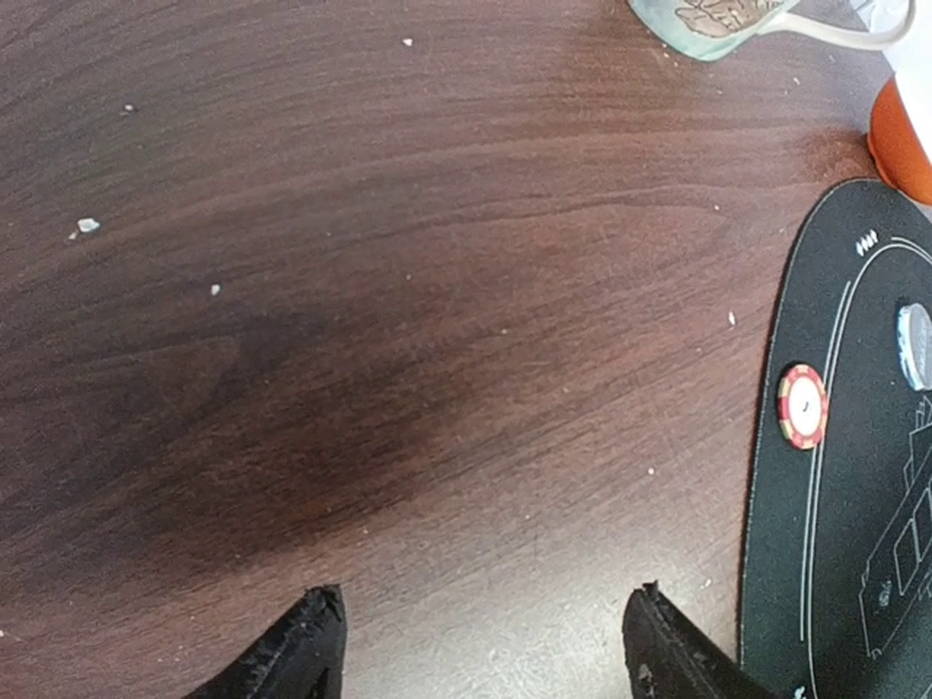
Q1. With the camera turning leftward, would whatever is at the centre of the current view leave the shot later or earlier than the chip at 801,396?
A1. later

Q2. Would the chip at 801,396 have a bigger row number than the mug at 704,29 in an image array where row 0 is the top?
A2. yes

Q3. Viewing the camera frame correctly, on which side of the gripper is the chip at 801,396, left or right?
A3. right

